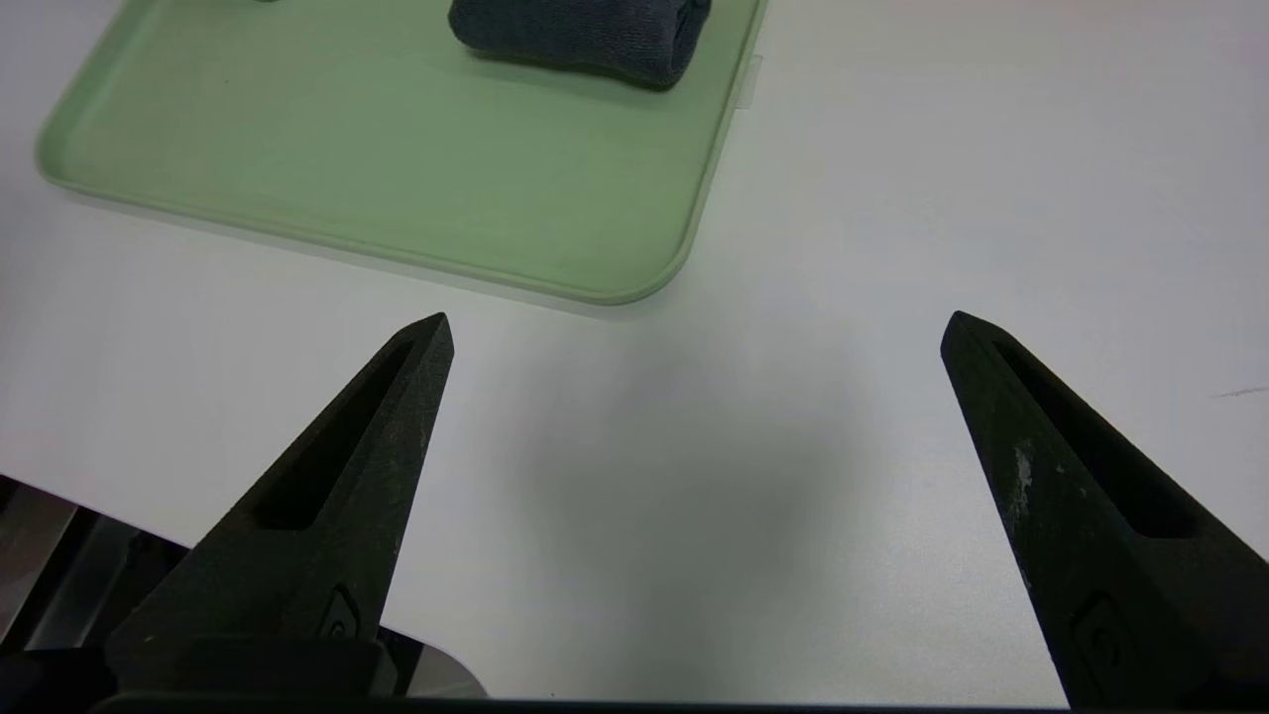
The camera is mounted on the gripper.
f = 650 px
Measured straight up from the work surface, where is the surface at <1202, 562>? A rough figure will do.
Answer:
16 cm
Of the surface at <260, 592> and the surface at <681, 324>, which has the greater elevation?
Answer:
the surface at <260, 592>
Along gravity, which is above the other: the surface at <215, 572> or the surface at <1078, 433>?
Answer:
the surface at <215, 572>
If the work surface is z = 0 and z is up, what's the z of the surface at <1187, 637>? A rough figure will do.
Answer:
17 cm
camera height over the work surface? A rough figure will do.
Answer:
24 cm
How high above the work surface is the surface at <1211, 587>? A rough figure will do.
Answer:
16 cm
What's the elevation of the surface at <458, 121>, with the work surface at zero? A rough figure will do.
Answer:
0 cm
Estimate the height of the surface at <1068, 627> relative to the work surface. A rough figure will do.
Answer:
15 cm
